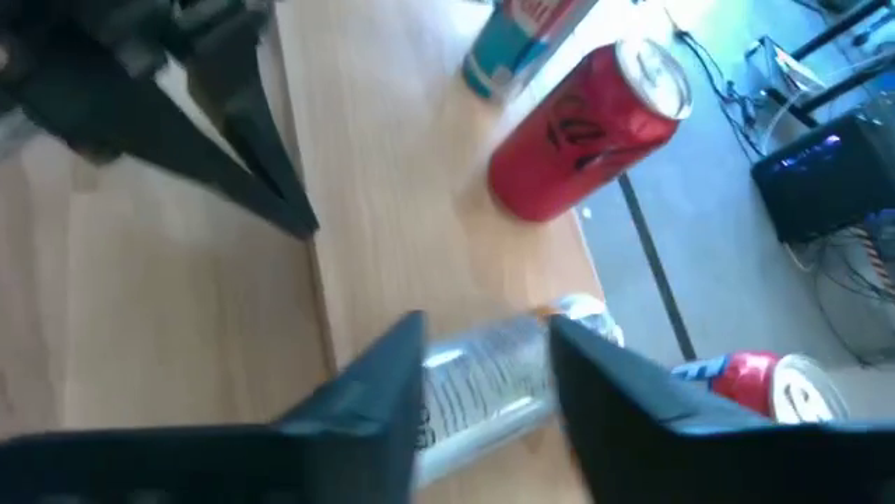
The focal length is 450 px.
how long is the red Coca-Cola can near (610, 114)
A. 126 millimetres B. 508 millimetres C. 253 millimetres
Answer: A.
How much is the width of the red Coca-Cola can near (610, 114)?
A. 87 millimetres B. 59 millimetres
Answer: B.
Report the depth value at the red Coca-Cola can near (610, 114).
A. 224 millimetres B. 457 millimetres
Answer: A.
